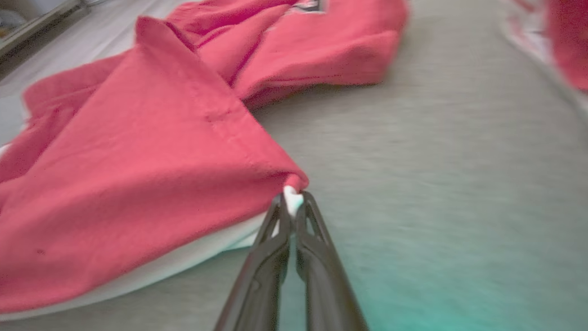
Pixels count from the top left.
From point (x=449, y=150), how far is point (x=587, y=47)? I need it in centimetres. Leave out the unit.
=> 8.6
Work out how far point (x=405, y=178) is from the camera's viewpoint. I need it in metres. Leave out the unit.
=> 0.120
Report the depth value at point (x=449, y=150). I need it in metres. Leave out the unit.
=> 0.126
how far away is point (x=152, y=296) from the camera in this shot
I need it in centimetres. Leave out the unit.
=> 10.4
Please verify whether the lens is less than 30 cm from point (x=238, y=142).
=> Yes.
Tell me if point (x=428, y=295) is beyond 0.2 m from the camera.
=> No.
